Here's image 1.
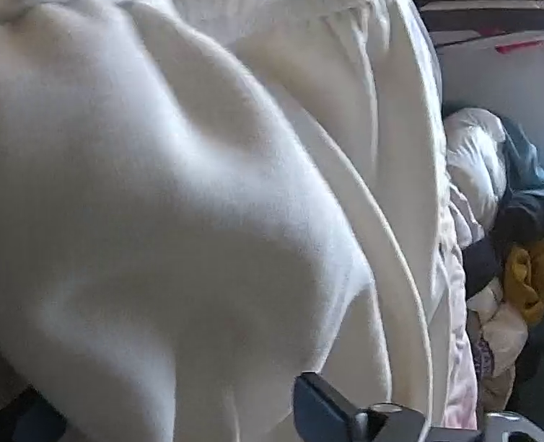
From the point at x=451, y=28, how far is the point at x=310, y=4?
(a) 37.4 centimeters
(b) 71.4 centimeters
b
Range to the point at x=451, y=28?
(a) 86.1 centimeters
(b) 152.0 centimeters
a
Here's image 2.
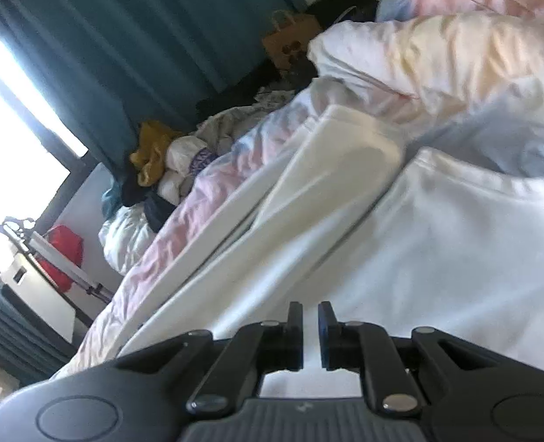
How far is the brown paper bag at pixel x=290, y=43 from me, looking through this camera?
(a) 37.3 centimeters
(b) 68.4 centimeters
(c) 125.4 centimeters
c
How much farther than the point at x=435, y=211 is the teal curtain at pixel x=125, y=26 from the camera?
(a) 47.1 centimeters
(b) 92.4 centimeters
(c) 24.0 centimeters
b
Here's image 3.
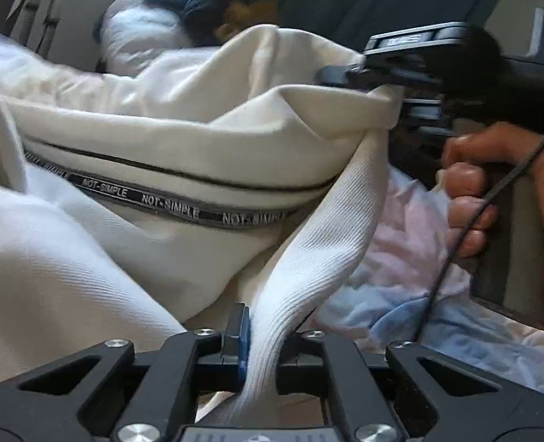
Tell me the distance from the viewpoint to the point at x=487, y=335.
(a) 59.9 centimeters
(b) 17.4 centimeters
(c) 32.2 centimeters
a
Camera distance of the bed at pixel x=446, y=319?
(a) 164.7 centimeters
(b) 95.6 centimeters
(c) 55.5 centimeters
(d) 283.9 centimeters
c
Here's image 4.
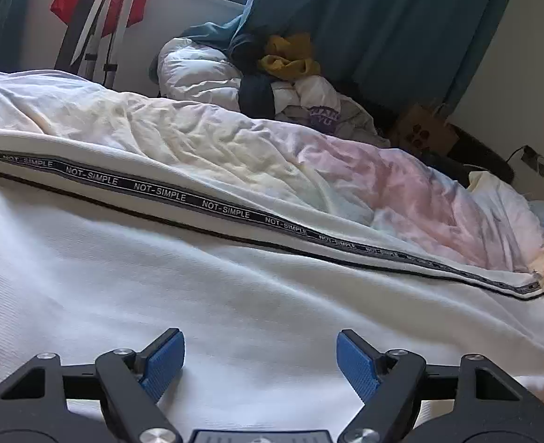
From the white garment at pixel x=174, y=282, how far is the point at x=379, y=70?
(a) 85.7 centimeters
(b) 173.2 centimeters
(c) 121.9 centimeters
b
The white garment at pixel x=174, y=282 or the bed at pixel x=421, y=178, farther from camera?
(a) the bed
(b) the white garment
a
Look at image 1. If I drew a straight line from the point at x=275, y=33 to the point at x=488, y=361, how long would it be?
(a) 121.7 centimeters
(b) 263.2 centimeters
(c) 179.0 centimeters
a
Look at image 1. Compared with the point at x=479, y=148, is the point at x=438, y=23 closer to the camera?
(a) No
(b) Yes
b
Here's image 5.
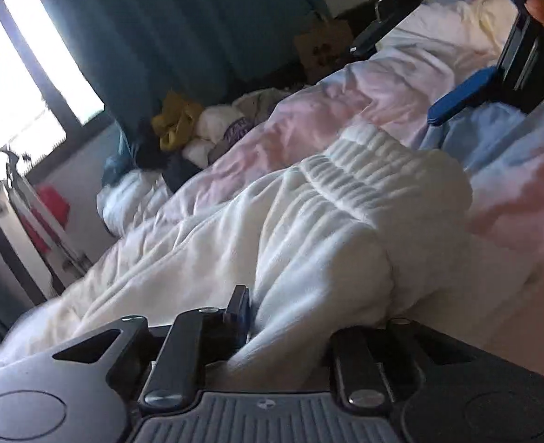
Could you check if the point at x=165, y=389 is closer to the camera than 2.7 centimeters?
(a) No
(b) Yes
a
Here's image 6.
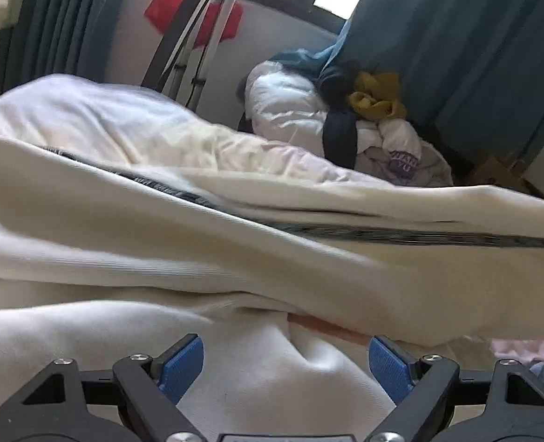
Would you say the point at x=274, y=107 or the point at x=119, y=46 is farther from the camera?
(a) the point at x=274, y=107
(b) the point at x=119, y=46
b
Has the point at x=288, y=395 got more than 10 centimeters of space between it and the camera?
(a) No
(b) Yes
b
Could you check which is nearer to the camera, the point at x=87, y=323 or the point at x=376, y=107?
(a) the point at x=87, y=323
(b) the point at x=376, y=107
a
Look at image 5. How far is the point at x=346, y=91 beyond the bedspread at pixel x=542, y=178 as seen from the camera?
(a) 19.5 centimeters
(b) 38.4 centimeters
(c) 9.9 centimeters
b
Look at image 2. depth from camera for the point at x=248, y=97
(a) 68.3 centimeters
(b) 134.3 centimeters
b
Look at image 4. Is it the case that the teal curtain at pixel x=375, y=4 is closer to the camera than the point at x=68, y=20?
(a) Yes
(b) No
b
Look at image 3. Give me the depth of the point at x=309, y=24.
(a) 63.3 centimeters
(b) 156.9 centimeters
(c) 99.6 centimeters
b
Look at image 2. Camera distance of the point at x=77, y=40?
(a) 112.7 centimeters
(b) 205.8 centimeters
a
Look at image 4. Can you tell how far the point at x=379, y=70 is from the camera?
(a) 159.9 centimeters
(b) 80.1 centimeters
a
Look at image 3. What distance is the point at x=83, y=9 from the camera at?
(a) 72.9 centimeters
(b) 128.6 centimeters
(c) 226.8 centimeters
b
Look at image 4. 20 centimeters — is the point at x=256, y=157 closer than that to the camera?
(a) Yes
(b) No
b
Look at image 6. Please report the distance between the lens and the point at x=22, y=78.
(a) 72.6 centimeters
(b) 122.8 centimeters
b
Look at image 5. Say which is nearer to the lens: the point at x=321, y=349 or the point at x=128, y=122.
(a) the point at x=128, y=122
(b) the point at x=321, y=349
b
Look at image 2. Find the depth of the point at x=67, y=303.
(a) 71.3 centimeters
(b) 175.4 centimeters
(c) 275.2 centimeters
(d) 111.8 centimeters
d
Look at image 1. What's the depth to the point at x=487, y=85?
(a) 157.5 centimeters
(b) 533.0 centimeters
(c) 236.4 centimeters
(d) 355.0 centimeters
a
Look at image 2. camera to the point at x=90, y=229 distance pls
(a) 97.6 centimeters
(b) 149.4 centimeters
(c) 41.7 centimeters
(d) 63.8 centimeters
b
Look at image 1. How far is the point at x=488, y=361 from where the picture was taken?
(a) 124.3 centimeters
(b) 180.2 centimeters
a
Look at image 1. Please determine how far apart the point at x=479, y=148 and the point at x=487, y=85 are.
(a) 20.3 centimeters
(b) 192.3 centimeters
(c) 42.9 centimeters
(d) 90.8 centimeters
c
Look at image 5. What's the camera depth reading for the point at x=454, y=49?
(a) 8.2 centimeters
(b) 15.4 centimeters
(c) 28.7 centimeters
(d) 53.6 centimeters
d
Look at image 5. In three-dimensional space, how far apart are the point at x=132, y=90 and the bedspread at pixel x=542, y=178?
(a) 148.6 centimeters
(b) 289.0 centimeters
a
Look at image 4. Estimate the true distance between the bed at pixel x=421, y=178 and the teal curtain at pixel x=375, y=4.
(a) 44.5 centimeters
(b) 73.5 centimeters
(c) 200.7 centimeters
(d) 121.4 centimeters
d
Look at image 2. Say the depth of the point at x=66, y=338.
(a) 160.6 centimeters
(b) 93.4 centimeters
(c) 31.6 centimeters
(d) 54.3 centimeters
b
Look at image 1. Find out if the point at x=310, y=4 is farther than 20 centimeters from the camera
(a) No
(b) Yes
b
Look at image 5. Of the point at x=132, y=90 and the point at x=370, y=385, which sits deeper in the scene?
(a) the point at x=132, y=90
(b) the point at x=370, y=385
a
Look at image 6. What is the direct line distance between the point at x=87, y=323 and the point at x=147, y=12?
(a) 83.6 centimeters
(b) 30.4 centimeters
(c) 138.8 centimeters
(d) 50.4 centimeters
c
